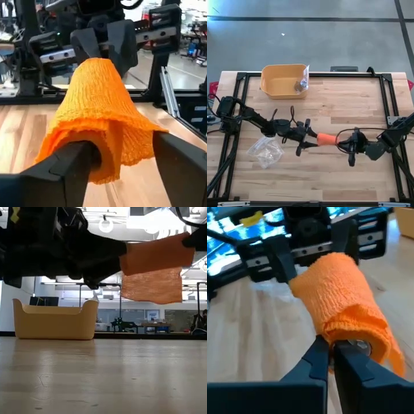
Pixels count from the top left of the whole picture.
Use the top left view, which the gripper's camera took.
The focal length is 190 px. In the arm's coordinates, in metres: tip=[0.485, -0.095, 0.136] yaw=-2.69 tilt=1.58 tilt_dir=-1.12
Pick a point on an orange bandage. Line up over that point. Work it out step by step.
Orange bandage: at (102, 112)
Going straight down, the gripper lands at: (120, 137)
Offset right in the image ≈ -0.012 m
Offset up in the image ≈ -0.007 m, after correcting for the viewing angle (in raw pixels, the point is above the landing spot)
Image right, in the arm's axes = (cos(yaw), sin(yaw)) = (cos(-2.69), sin(-2.69)) = (-0.900, -0.436)
Image up, in the arm's axes = (-sin(yaw), cos(yaw)) = (0.436, -0.900)
Move = offset right × image right + offset up × image up = -0.012 × (-0.900, -0.436) + (-0.007) × (0.436, -0.900) = (0.008, 0.012) m
Goal = tip + move = (0.485, -0.095) + (0.008, 0.012) = (0.493, -0.083) m
Length of the move = √(0.008² + 0.012²) = 0.014 m
Lined up before moving (within 0.02 m)? 0.014 < 0.02, so yes
